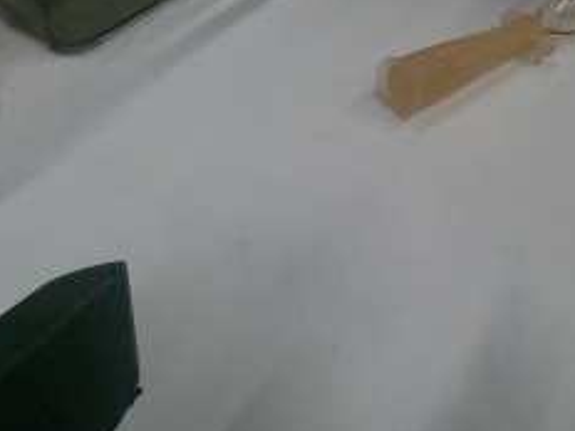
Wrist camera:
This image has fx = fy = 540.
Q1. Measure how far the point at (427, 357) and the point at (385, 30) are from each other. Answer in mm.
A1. Approximately 148 mm.

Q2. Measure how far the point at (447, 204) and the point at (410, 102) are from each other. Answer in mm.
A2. Approximately 40 mm.

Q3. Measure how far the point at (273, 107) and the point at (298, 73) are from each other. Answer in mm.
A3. Approximately 22 mm.

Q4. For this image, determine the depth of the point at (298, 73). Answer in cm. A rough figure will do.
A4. I'd estimate 20 cm.

